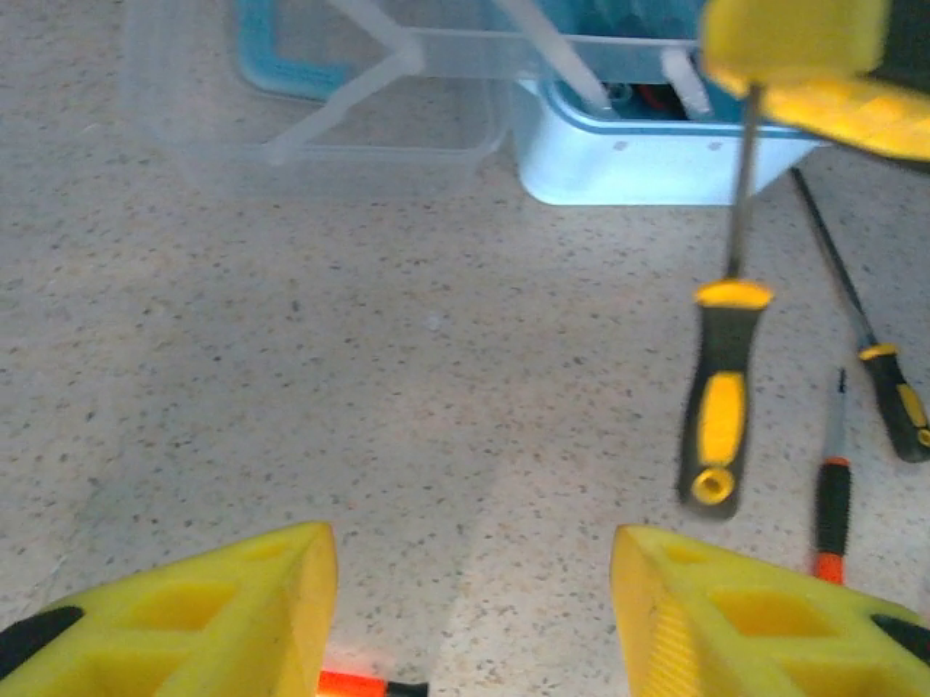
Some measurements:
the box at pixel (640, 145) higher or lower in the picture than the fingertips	Higher
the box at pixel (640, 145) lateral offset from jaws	Right 7.2cm
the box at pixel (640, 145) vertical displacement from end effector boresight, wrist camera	Up 4.0cm
